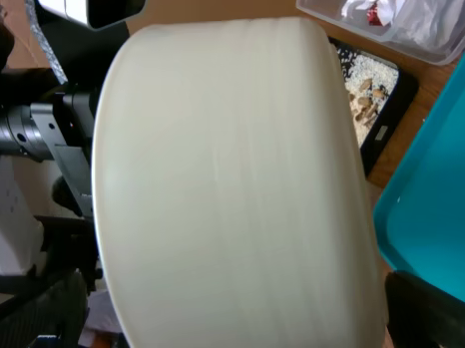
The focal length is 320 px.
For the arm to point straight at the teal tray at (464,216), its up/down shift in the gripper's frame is 4.8 in down.
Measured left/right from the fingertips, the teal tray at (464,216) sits 9.7 in to the right.
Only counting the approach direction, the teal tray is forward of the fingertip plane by 8.8 in.
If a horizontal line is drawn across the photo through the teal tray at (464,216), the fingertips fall below it.
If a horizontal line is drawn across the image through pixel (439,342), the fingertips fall above it.
